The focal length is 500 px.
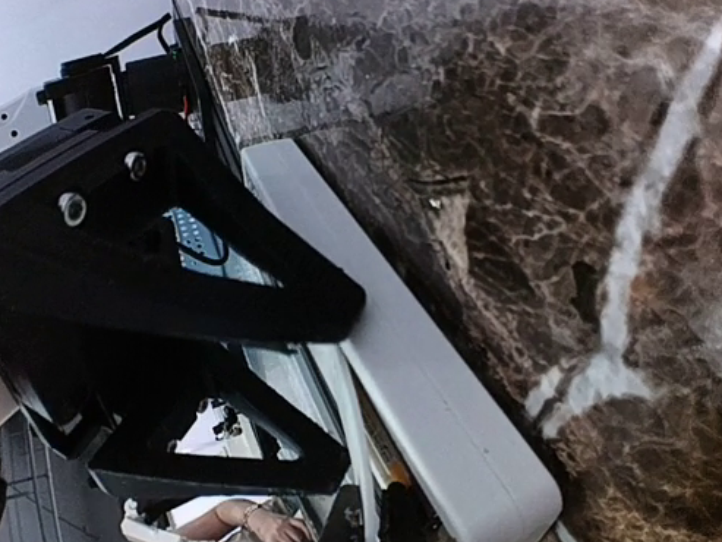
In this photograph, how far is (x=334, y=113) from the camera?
13.0 centimetres

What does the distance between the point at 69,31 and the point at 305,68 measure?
0.59m

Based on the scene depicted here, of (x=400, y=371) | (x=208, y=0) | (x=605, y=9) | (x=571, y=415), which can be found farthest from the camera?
(x=208, y=0)

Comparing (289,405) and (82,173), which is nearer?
(82,173)

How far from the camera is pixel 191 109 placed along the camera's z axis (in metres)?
0.45

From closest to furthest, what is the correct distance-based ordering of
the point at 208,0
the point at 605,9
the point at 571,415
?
the point at 605,9, the point at 571,415, the point at 208,0

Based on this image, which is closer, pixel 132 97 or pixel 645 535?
pixel 645 535

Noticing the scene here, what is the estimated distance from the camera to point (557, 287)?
68 mm

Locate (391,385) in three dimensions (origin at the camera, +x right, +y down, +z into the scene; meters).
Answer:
(0.006, 0.021, 0.091)

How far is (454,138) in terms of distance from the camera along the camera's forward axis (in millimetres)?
82

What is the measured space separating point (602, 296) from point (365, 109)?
7.3 centimetres

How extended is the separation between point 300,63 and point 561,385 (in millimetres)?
121

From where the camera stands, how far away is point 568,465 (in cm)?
7.5

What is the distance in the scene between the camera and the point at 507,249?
0.08 m

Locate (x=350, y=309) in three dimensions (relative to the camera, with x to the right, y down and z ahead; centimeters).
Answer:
(-0.2, 0.8, 9.8)

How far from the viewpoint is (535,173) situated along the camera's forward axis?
0.07m

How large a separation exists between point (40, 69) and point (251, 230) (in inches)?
26.20

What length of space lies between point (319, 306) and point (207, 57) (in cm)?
32.3

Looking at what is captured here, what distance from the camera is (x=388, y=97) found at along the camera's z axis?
0.324ft

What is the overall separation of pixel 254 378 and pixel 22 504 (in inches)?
200.59

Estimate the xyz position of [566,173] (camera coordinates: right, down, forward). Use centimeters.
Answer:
(2.6, -1.2, 6.0)

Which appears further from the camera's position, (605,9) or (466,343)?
(466,343)

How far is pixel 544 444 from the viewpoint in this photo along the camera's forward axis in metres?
0.08
